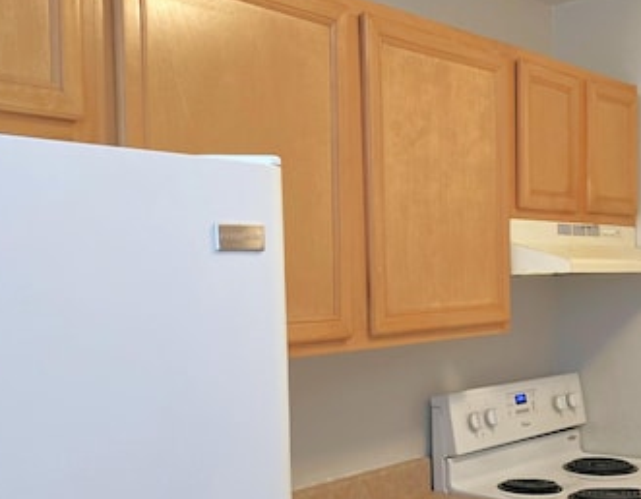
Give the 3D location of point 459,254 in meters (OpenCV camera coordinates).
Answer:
(0.33, 0.01, 2.15)

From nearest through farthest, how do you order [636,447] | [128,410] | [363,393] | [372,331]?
[128,410], [372,331], [363,393], [636,447]

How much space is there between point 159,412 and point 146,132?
25.8 inches

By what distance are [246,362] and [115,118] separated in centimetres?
59

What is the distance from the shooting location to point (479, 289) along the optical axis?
7.22 ft

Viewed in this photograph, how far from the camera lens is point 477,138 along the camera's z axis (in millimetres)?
2209

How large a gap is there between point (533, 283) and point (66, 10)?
6.55 feet

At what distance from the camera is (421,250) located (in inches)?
80.6

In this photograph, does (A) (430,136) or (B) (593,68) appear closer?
(A) (430,136)

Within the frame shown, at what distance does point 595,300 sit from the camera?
3015mm

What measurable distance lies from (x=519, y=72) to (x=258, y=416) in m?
1.55

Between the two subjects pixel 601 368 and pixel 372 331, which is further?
pixel 601 368

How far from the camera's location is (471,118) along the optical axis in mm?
2197

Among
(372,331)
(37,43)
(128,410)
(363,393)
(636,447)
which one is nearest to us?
(128,410)

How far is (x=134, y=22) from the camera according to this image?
1.51 meters

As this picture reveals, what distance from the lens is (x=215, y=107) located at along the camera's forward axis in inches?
64.0

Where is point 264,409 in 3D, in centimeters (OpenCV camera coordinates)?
(-7, 19, 108)

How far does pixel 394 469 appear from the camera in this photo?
2.45m

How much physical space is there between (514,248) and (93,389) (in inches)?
62.5

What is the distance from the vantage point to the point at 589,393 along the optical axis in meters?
3.03

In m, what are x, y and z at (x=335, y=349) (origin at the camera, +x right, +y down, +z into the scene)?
(0.03, 0.20, 1.85)

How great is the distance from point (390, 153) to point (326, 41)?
0.28 meters

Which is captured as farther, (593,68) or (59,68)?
(593,68)
